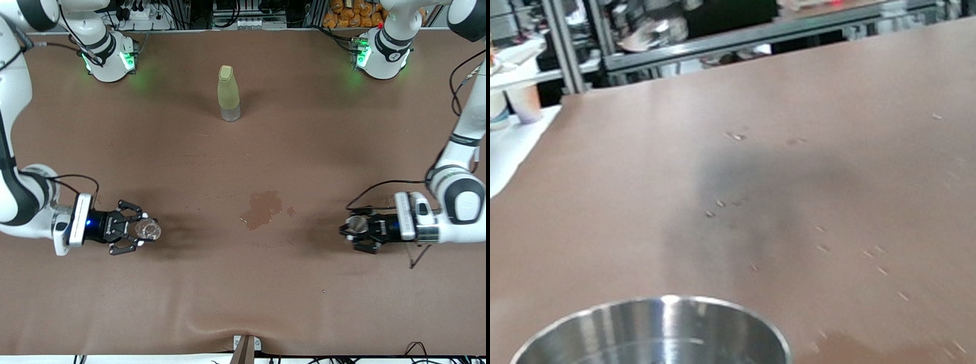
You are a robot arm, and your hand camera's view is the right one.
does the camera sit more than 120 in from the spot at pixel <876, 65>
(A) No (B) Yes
A
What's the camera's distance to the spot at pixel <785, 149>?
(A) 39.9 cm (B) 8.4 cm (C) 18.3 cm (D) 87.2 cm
D
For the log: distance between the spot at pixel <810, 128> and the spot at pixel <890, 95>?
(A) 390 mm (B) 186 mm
B
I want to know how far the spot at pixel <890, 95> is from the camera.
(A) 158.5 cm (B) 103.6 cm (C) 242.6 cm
B
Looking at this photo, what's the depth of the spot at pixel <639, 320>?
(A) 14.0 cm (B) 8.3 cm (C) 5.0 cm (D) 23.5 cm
A
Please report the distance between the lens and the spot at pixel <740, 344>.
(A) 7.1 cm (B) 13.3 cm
B
